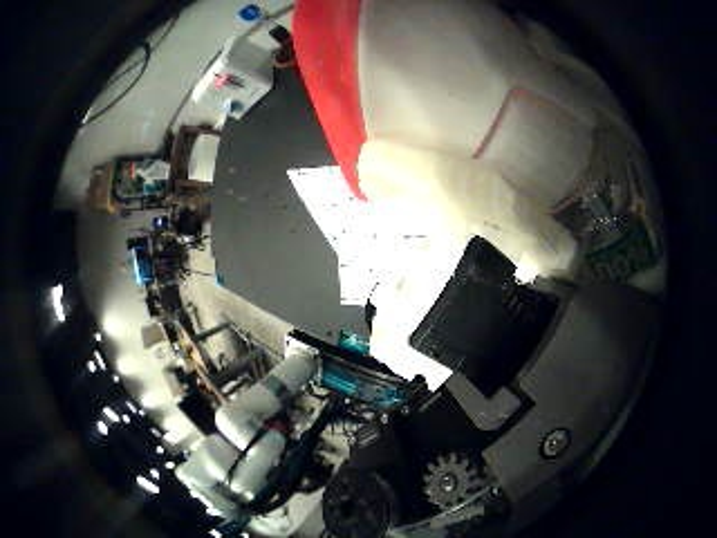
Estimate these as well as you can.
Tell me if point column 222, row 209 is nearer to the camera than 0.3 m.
No.

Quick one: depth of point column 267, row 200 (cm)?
34.6 cm.

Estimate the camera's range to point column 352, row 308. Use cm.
31.0 cm.

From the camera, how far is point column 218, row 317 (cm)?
232.0 cm.

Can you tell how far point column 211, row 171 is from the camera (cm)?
71.4 cm.

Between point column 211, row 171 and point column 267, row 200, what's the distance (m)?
0.848 m.

